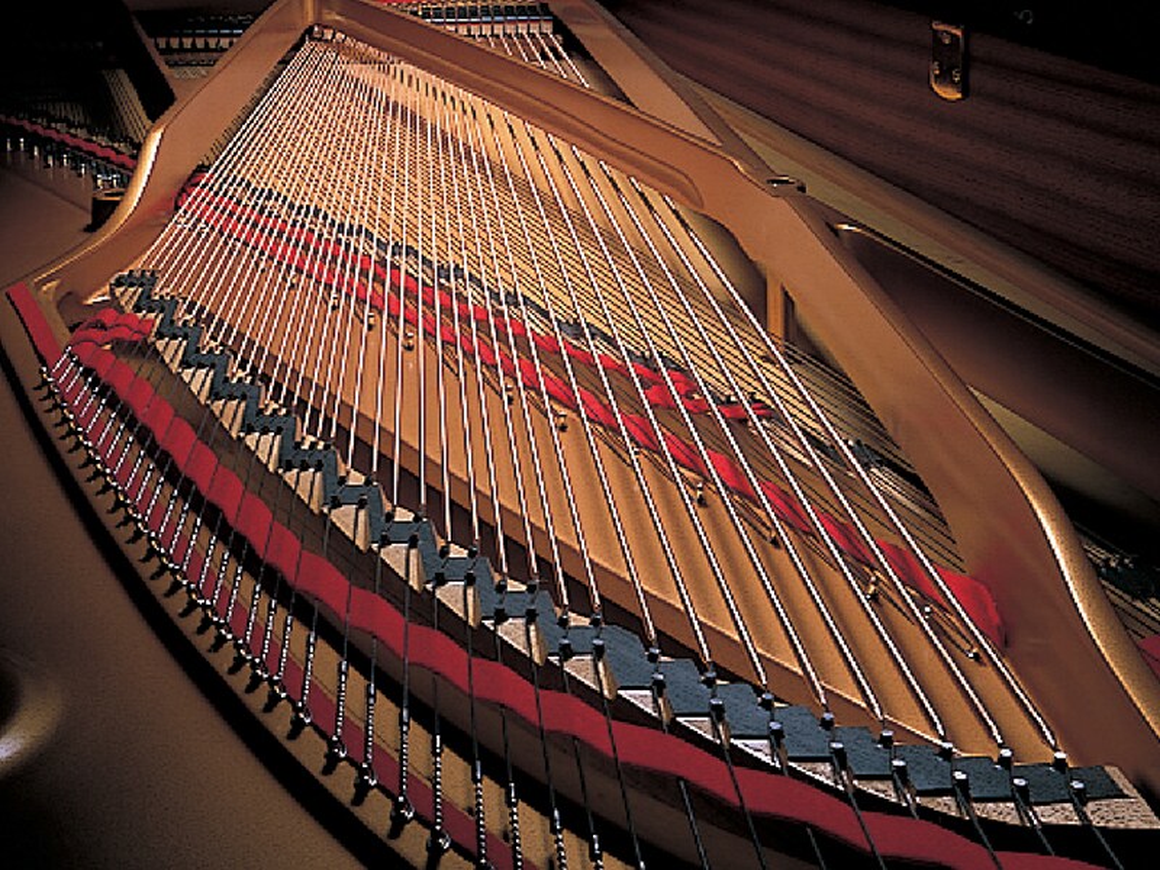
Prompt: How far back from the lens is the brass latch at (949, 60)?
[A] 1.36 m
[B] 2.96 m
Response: A

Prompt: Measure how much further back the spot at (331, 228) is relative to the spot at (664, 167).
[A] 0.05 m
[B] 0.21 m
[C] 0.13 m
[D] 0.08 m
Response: B

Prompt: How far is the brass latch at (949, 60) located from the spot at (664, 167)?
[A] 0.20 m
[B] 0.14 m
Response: A

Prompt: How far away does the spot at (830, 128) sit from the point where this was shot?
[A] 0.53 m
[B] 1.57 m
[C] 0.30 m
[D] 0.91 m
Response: B

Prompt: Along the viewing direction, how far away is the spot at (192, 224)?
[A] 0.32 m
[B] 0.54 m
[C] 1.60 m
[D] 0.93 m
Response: C

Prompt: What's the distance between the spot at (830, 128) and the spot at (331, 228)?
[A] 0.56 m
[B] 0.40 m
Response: B

